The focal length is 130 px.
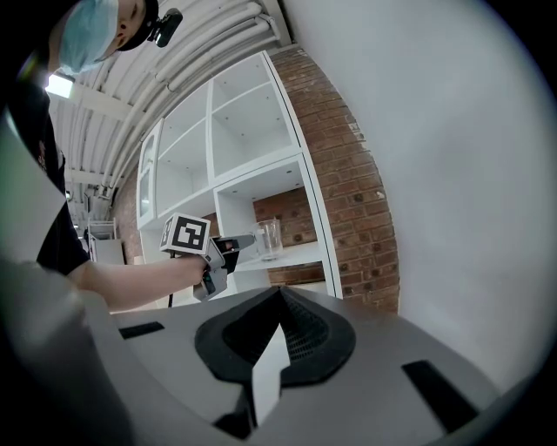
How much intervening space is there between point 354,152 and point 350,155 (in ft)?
0.087

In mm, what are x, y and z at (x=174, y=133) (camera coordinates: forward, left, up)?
(633, 693, 578)

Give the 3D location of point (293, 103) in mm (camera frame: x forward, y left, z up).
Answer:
(628, -84, 705)

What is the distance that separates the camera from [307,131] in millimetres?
605

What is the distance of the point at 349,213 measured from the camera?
0.551 meters

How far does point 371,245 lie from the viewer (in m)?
0.518

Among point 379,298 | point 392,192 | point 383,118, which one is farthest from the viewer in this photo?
point 379,298

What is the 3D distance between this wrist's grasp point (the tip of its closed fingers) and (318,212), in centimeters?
22.3

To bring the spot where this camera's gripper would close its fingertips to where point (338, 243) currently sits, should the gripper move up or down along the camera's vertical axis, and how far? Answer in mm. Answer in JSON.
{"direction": "down", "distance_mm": 48}

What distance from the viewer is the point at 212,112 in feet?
1.317

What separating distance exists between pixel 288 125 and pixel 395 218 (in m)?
0.556

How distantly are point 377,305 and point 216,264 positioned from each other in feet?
2.419

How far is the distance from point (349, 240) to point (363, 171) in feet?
1.079

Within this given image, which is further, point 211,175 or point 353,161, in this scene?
point 353,161

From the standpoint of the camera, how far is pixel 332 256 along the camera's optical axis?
28.1 cm

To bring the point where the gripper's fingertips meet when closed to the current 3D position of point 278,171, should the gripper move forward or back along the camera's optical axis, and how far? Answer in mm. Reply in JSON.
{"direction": "forward", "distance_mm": 234}

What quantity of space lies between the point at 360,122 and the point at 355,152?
0.548 ft

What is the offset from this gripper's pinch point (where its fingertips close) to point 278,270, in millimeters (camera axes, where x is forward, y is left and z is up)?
(538, 1, -197)

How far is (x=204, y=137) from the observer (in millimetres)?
512

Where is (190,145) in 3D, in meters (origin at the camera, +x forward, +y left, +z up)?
(0.524, 0.442, 0.377)

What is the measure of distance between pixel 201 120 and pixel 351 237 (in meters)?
0.823

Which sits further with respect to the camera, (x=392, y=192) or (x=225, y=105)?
(x=392, y=192)

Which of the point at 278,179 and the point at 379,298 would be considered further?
the point at 379,298

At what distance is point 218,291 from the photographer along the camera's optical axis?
0.221 m

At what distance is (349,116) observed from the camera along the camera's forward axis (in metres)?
0.537

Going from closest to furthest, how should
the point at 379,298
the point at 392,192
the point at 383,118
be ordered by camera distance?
the point at 383,118 < the point at 392,192 < the point at 379,298

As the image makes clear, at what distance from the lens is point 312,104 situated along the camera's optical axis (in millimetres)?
595
